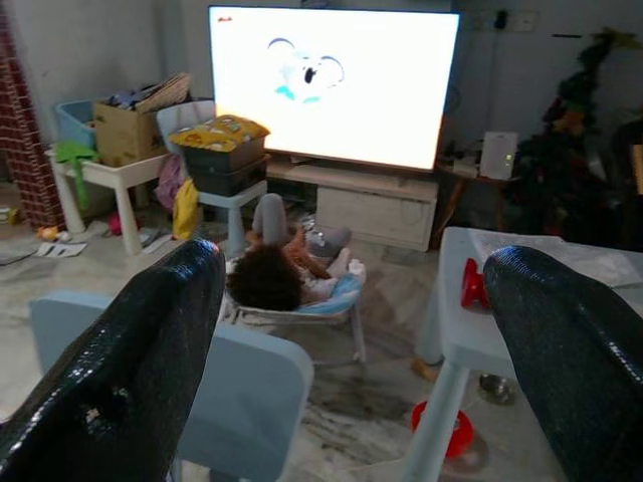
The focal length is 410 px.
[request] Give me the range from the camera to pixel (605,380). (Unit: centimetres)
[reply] About 6.3cm from the camera.
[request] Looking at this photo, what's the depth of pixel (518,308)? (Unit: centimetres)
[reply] 8.8cm or so.
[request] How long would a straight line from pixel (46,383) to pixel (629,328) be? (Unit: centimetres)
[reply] Roughly 9.0cm.
